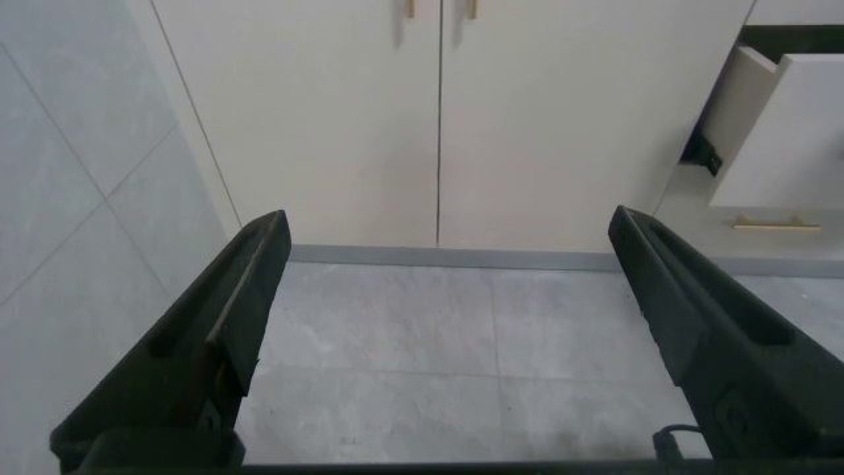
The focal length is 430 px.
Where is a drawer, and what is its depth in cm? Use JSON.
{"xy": [772, 120], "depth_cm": 57.4}
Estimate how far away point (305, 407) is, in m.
0.804
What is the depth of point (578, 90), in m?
0.673
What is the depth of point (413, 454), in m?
0.735
